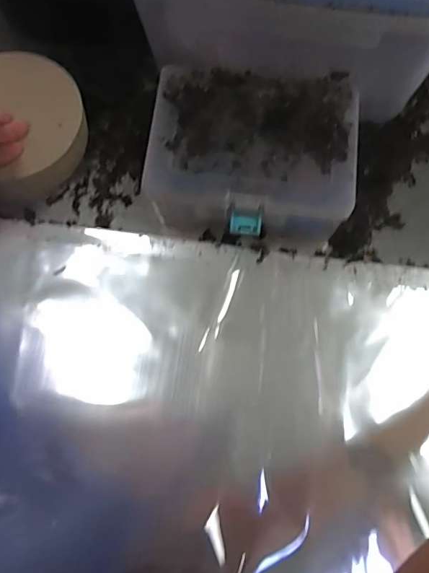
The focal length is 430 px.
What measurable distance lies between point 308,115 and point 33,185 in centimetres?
26.6

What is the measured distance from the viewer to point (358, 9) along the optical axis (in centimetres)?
31.1

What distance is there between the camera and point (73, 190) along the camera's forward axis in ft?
1.462

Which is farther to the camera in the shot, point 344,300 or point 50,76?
point 50,76

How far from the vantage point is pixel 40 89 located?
17.40 inches

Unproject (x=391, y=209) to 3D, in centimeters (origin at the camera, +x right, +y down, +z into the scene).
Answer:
(17.7, -7.6, 42.1)

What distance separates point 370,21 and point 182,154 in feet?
0.563

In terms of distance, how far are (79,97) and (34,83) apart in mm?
46

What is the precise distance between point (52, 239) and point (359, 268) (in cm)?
29.3

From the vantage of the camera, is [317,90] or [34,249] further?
[34,249]

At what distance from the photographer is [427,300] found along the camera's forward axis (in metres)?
0.396

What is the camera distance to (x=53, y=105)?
1.437ft

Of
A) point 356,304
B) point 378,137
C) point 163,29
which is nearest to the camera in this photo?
point 163,29

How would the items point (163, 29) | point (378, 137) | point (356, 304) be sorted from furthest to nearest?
point (378, 137) > point (356, 304) > point (163, 29)

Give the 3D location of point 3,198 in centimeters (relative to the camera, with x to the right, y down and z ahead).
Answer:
(-20.3, -8.4, 43.4)

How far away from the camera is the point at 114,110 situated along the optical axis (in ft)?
1.506

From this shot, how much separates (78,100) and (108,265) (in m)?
0.167

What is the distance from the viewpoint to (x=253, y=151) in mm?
365

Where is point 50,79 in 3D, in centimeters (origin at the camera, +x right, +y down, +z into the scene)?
(-16.1, -20.4, 44.5)

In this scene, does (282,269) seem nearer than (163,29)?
No

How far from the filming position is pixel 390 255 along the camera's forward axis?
1.353 ft

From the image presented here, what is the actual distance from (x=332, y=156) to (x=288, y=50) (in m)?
0.092

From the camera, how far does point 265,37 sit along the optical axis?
34.8cm
